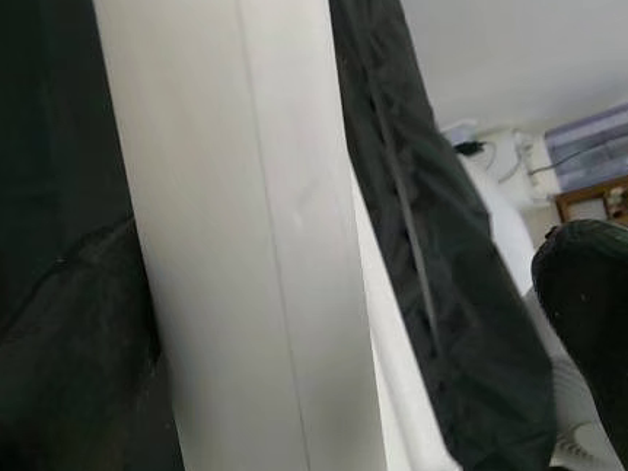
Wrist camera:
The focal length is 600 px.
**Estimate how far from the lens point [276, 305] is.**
Roughly 7.8 cm

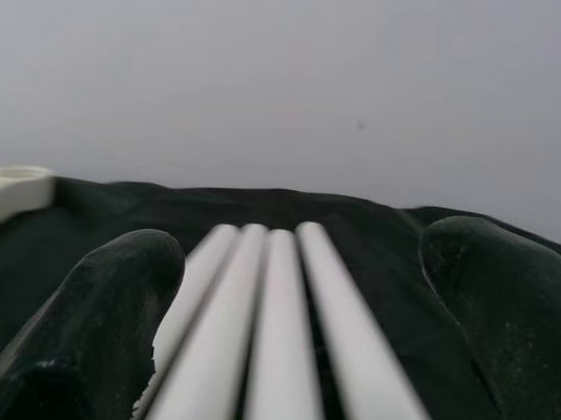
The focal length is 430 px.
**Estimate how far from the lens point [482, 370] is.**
Roughly 8.2 cm

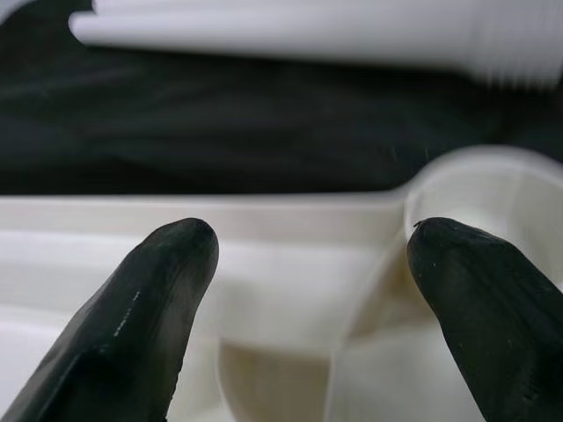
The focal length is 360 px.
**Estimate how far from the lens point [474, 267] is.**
Roughly 7.1 cm

